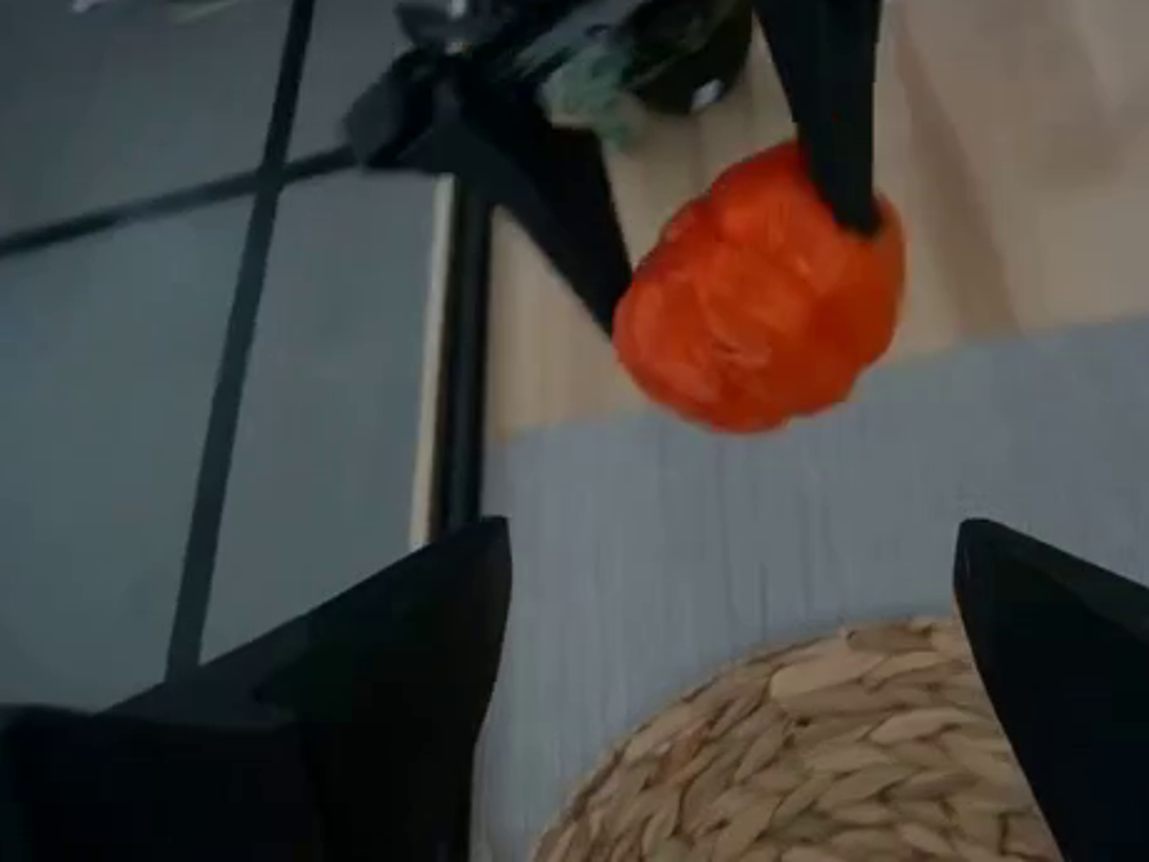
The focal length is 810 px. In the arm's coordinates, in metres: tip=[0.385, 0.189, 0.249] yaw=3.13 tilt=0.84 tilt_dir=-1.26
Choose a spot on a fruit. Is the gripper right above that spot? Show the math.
Fruit: pixel (763, 313)
Spot straight below the gripper: (910, 714)
Error right in the picture ≈ -0.007 m
Error up in the picture ≈ 0.068 m
Picture right, in the arm's axes = (cos(yaw), sin(yaw)) = (cos(3.13), sin(3.13)) = (-1.000, 0.012)
Picture up, in the arm's axes = (-sin(yaw), cos(yaw)) = (-0.012, -1.000)
Move = error right · picture right + error up · picture up = -0.007 · (-1.000, 0.012) + 0.068 · (-0.012, -1.000) = (0.006, -0.068) m
New position = tip + move = (0.385, 0.189) + (0.006, -0.068) = (0.391, 0.121) m
Length of the move = √(0.006² + (-0.068)²) = 0.068 m
Lined up (within 0.02 m)? 0.068 ≥ 0.02, so no
